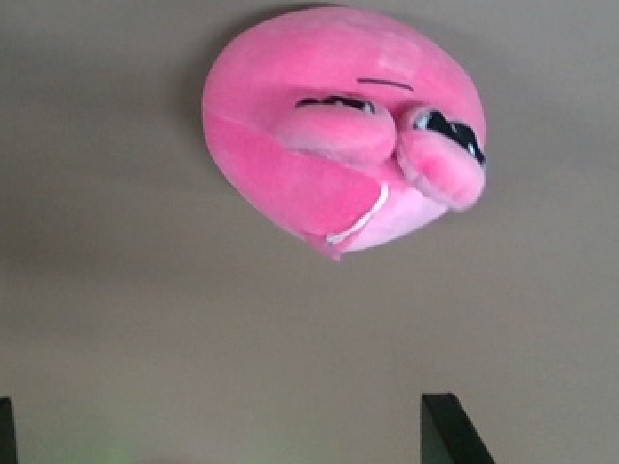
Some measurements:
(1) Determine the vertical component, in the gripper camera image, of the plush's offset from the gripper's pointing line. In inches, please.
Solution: Approximately 2.2 in up.
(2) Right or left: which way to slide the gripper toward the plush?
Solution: Should be right.
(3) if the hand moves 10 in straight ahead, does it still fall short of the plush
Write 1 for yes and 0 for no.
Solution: 0
